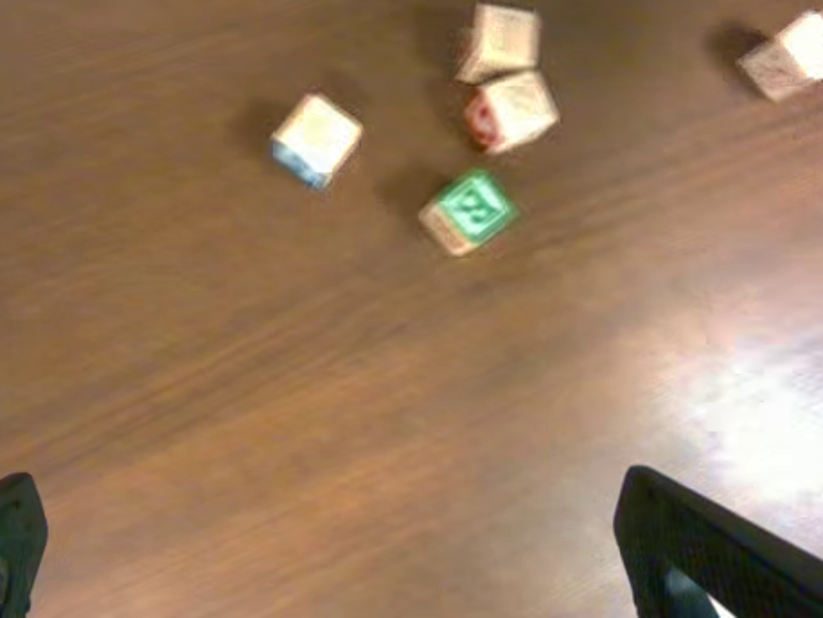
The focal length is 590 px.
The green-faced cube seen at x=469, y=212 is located 22.6 cm from the end effector's fingertips.
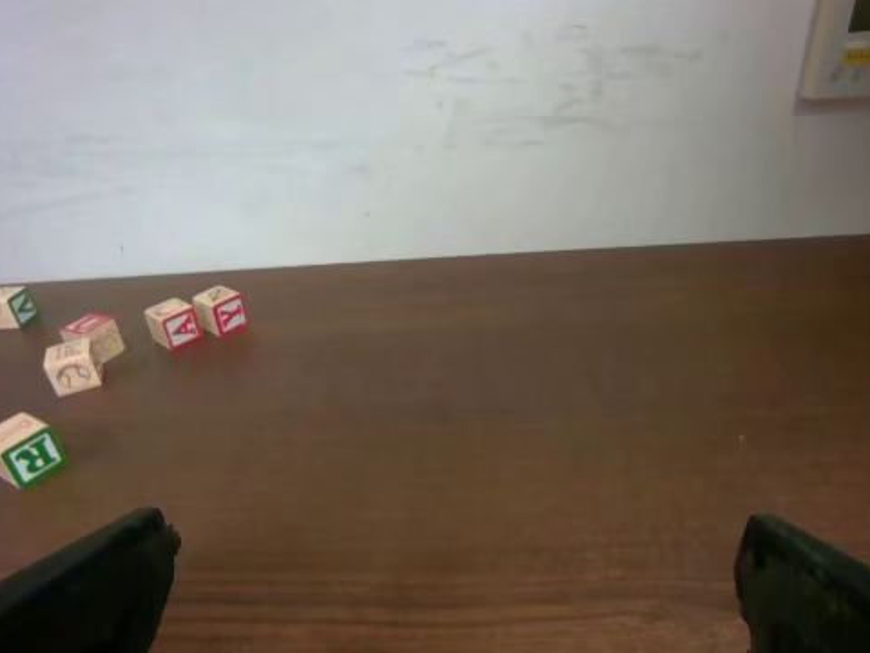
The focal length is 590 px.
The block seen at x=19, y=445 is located 36.4 cm from the end effector's fingertips.
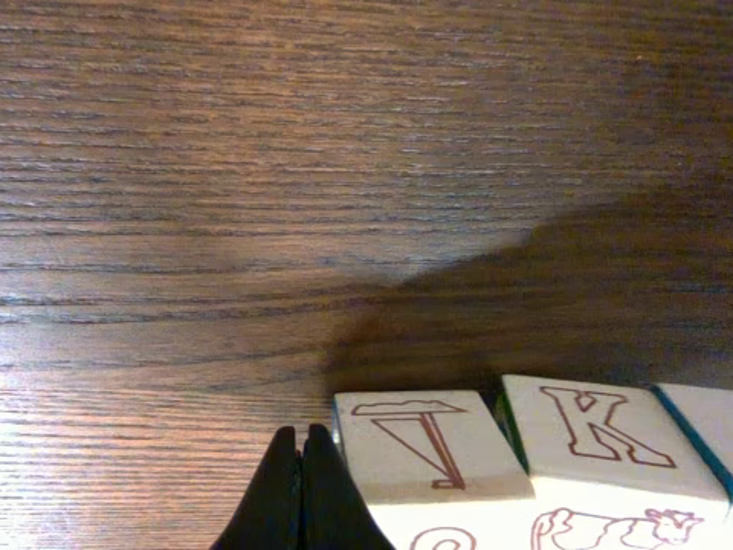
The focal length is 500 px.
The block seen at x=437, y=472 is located 2.5 cm from the end effector's fingertips.
